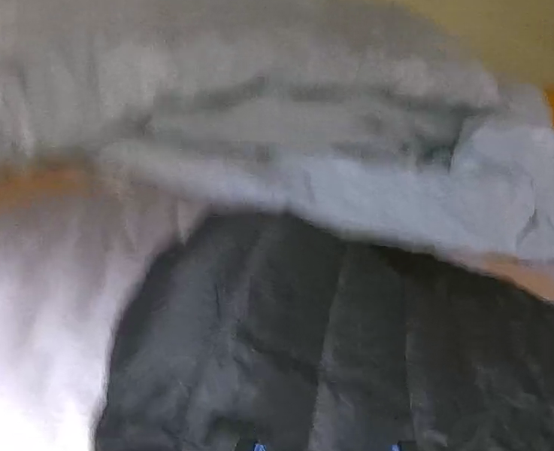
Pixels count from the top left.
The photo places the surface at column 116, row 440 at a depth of 14 cm.
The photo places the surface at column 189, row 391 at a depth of 16 cm.
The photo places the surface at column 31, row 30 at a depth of 50 cm.
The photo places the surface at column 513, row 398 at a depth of 21 cm.
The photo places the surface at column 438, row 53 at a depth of 73 cm.
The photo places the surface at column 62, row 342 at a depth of 25 cm.
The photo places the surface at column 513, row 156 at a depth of 65 cm.
